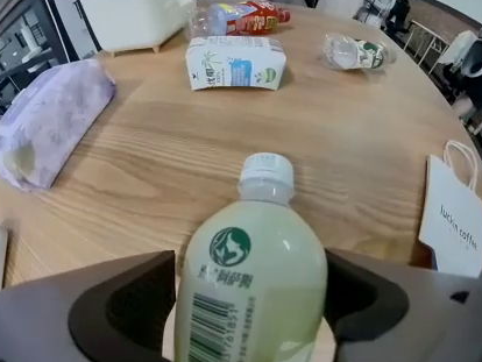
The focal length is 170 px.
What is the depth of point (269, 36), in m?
0.306
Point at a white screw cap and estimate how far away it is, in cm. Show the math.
Location: (267, 171)
Edges: (243, 164), (292, 173)
Span in the image = √((292 − 243)² + (173 − 164)²) = 50 px
True span ≈ 3.0 cm
Distance from the camera = focal length × true span / span in the image = 170 × 3.0 / 50 = 10.2 cm
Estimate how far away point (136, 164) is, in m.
0.127
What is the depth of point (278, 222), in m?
0.083
